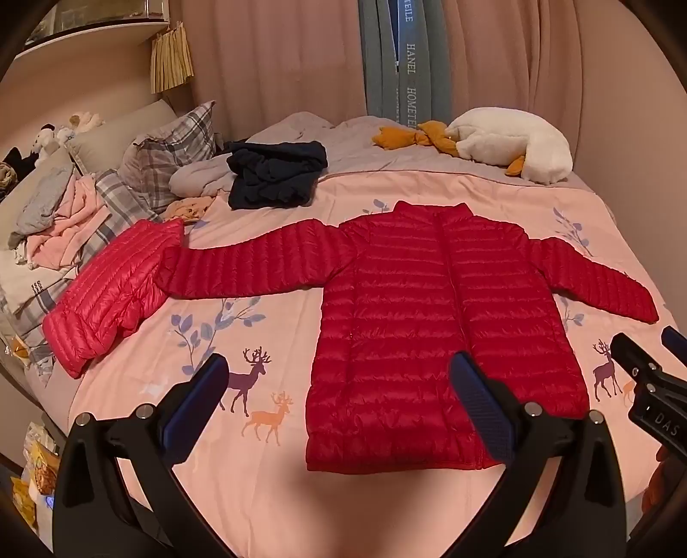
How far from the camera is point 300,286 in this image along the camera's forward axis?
488 mm

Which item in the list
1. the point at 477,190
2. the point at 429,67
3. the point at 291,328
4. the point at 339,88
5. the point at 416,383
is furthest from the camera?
the point at 339,88

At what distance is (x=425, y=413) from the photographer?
0.272m

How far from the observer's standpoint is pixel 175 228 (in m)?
0.608

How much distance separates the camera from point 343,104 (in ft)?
3.968

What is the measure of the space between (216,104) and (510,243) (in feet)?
5.393

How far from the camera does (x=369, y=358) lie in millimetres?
346

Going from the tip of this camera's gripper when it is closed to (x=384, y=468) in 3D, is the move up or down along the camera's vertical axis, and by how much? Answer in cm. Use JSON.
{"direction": "down", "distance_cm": 17.9}

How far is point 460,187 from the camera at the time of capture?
67.4 centimetres

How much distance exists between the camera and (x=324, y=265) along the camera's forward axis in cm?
49.3

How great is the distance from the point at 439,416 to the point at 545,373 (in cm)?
17.9

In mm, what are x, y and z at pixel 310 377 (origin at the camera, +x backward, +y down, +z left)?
(-353, 137, 42)

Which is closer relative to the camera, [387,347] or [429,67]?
[387,347]

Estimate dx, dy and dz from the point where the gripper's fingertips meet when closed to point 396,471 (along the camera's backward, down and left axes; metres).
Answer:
(-0.111, 0.186, -0.065)

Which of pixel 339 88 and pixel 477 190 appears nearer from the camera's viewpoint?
pixel 477 190

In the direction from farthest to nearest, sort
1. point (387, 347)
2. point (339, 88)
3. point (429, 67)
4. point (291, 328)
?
point (339, 88) → point (429, 67) → point (291, 328) → point (387, 347)

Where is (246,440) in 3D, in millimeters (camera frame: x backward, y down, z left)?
(-284, 210, 123)

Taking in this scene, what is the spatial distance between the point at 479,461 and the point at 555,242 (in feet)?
1.607

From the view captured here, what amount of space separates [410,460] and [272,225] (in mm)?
612

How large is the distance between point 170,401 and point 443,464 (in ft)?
0.964

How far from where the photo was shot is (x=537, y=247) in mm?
456

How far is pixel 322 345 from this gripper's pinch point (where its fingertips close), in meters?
0.253

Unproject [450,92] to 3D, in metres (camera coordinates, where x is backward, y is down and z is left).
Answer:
(-1.041, -0.978, -0.572)

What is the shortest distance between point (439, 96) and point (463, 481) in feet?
4.999

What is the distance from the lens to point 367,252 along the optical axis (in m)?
0.511

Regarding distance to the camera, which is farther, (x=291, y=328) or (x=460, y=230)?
(x=460, y=230)

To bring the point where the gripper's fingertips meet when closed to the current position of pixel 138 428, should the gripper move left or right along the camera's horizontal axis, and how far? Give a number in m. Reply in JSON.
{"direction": "left", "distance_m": 0.063}
